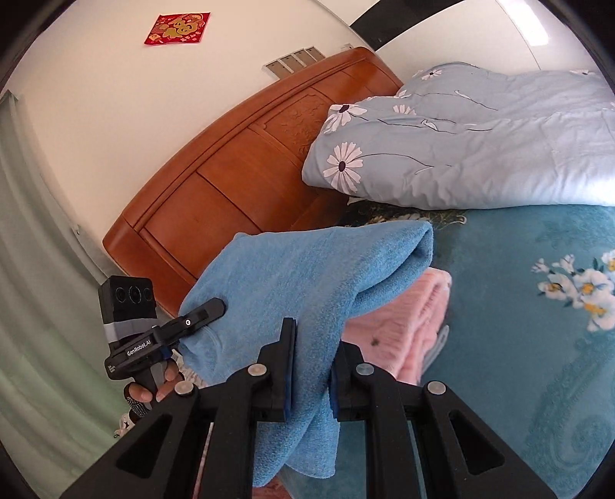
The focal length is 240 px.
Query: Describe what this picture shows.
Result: A black gripper holds up a blue cloth over a bed with a teal flowered sheet, a pink folded fabric, a pale floral duvet and a wooden headboard, while a hand holds another black gripper device at the left.
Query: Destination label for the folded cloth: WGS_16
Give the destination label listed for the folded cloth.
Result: WGS_16
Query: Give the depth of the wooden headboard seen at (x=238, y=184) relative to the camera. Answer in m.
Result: 0.739 m
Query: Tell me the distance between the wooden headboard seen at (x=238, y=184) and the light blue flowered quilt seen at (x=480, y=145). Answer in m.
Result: 0.745 m
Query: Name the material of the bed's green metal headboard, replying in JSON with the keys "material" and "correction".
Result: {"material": "wood", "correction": "The headboard is not green metal; it is reddish-brown and looks like wood."}
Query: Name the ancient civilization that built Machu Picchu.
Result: The Inca
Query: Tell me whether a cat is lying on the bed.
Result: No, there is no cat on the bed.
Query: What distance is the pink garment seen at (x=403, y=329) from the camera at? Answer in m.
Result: 0.200 m
